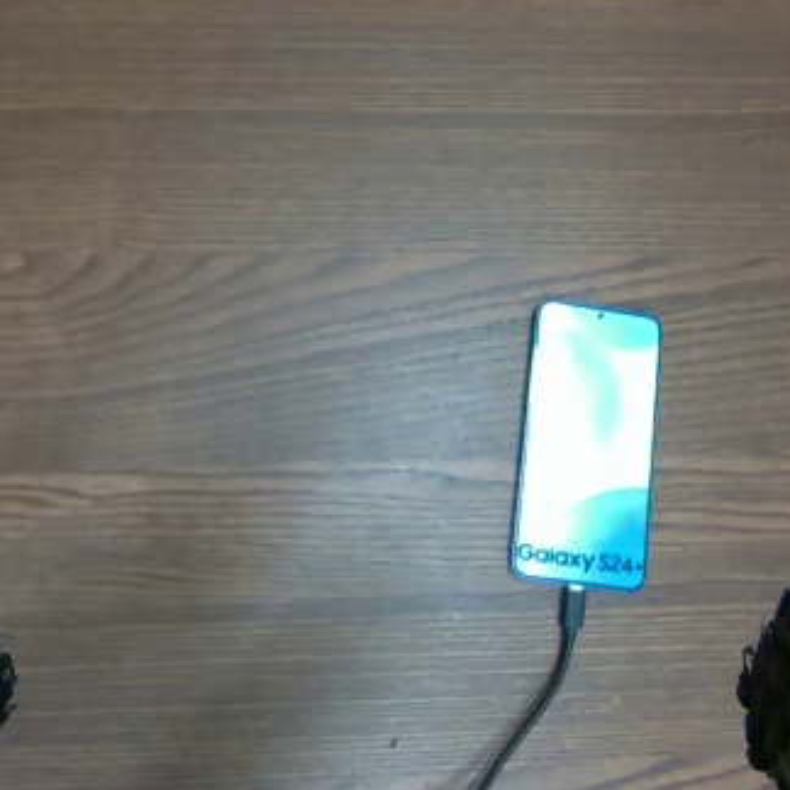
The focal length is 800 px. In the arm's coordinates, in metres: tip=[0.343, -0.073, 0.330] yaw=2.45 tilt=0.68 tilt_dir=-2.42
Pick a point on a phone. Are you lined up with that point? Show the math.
Phone: at (591, 444)
Spot straight below the gripper: (307, 572)
Offset right in the picture: about 0.157 m
Offset up in the picture: about 0.070 m
Picture right, in the arm's axes = (cos(yaw), sin(yaw)) = (cos(2.45), sin(2.45)) = (-0.770, 0.638)
Picture up, in the arm's axes = (-sin(yaw), cos(yaw)) = (-0.638, -0.770)
Move = offset right * picture right + offset up * picture up = 0.157 * (-0.770, 0.638) + 0.070 * (-0.638, -0.770) = (-0.166, 0.046) m
Goal = tip + move = (0.343, -0.073) + (-0.166, 0.046) = (0.177, -0.027) m
Distance to move = sqrt((-0.166)^2 + 0.046^2) = 0.172 m
Lined up (within 0.02 m)? 0.172 >= 0.02, so no
